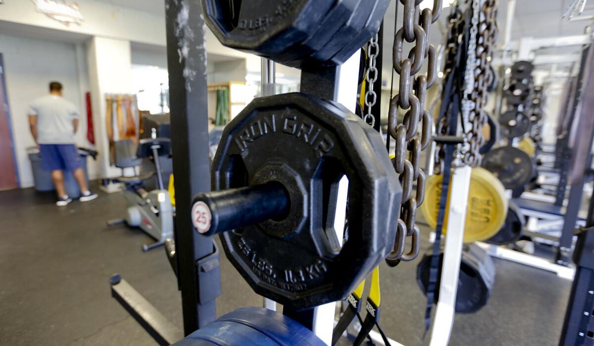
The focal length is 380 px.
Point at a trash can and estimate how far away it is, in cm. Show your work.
Position in the image: (47, 176)
Endpoints: (30, 166), (88, 185)
Apparent span = √((88 − 30)² + (185 − 166)²) = 61 px
Physical span ≈ 73.0 cm
Distance from the camera = focal length × physical span / apparent span = 380 × 73.0 / 61 = 454.8 cm
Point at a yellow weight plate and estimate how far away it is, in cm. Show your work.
Position in the image: (477, 208)
Endpoints: (424, 200), (507, 209)
Apparent span = √((507 − 424)² + (209 − 200)²) = 83 px
Physical span ≈ 45.5 cm
Distance from the camera = focal length × physical span / apparent span = 380 × 45.5 / 83 = 208.3 cm
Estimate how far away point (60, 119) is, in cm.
406.0
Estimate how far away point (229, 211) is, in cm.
74.7
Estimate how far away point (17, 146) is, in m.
4.848
